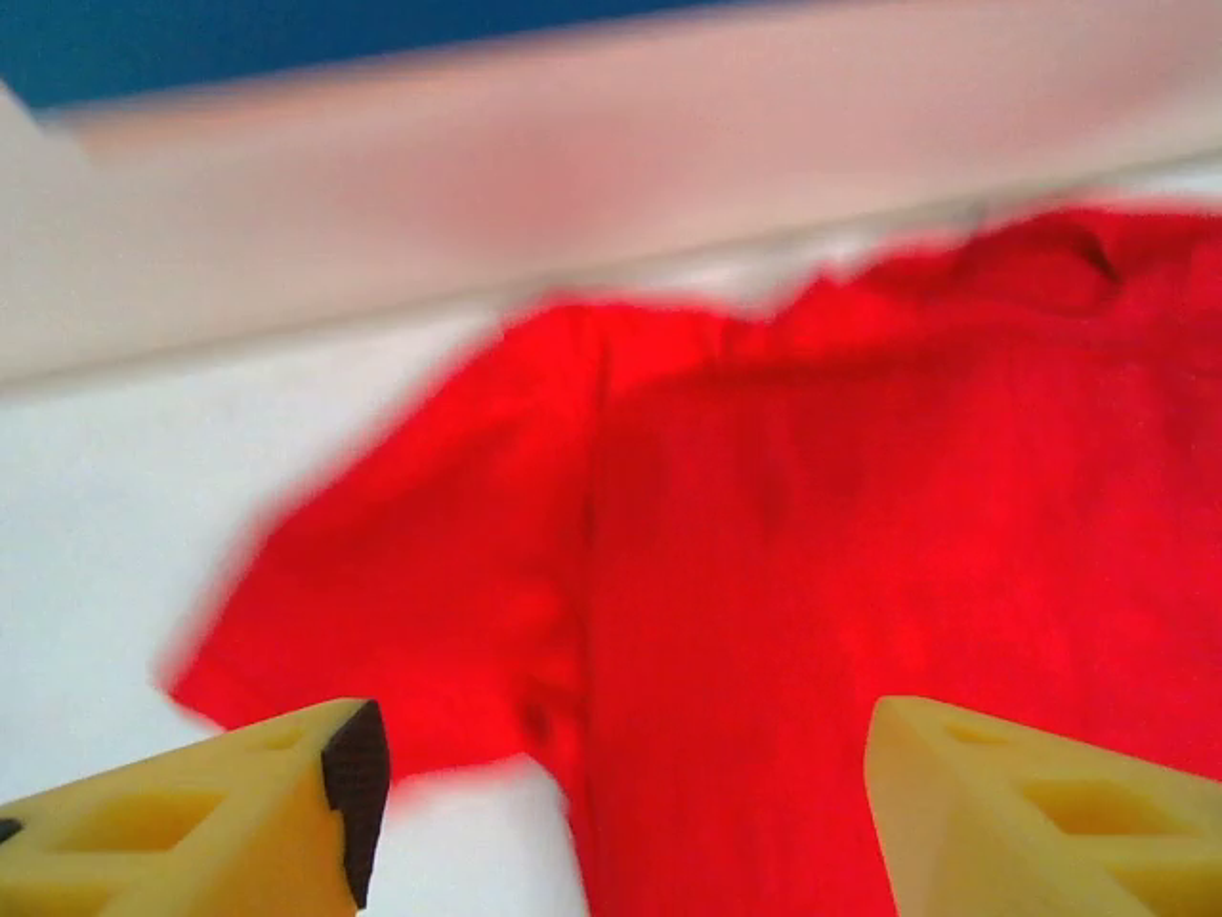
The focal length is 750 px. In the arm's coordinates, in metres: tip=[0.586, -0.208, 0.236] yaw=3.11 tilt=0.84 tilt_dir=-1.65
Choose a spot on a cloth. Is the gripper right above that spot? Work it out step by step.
Cloth: pixel (646, 558)
Going straight down, the gripper lands at: (598, 754)
Error right in the picture: about 0.019 m
Error up in the picture: about 0.073 m
Picture right, in the arm's axes = (cos(yaw), sin(yaw)) = (cos(3.11), sin(3.11)) = (-1.000, 0.032)
Picture up, in the arm's axes = (-sin(yaw), cos(yaw)) = (-0.032, -1.000)
Move = error right * picture right + error up * picture up = 0.019 * (-1.000, 0.032) + 0.073 * (-0.032, -1.000) = (-0.021, -0.072) m
New position = tip + move = (0.586, -0.208) + (-0.021, -0.072) = (0.565, -0.280) m
Length of the move = sqrt((-0.021)^2 + (-0.072)^2) = 0.075 m
Lined up (within 0.02 m)? 0.075 >= 0.02, so no
